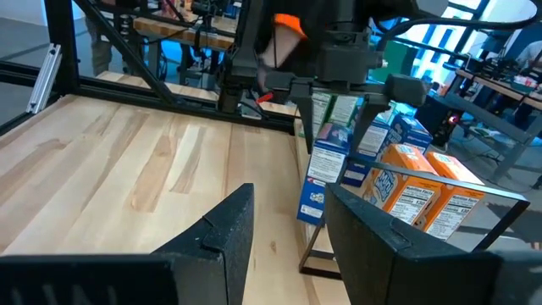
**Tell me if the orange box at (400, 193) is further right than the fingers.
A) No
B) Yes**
B)

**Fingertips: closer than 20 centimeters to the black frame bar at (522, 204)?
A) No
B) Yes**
A)

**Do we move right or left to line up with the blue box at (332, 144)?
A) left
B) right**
B)

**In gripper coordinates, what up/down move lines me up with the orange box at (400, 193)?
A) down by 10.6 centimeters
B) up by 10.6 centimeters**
A)

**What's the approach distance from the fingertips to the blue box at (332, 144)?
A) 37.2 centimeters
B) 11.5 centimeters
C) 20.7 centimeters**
C)

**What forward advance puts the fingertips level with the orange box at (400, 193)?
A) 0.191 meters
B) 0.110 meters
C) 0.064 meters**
A)

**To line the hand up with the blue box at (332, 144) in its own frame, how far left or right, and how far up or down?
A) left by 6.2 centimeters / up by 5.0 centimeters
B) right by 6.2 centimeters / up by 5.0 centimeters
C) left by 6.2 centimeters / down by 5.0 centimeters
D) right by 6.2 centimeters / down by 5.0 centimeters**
D)

